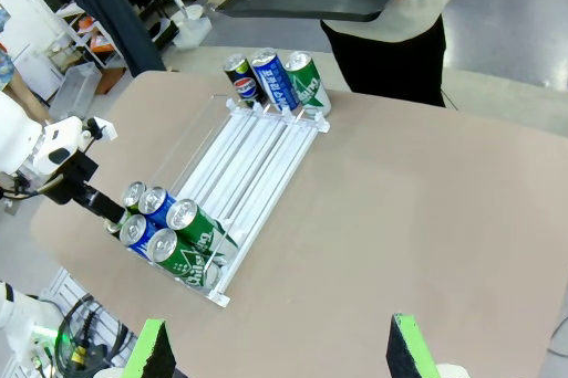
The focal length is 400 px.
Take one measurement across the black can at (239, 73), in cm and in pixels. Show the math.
Physical size ≈ 10.7 cm
Endpoints: (231, 57), (255, 102)
Apparent size = √((255 − 231)² + (102 − 57)²) = 51 px
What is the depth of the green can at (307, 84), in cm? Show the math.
Physical size ≈ 5.0 cm
Endpoints: (295, 90), (321, 79)
Apparent size = √((321 − 295)² + (90 − 79)²) = 28 px
Depth = focal length × physical size / apparent size = 400 × 5.0 / 28 = 71.4 cm
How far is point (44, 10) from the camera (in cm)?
331.9
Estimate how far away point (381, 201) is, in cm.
62.0
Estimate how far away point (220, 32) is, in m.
2.91
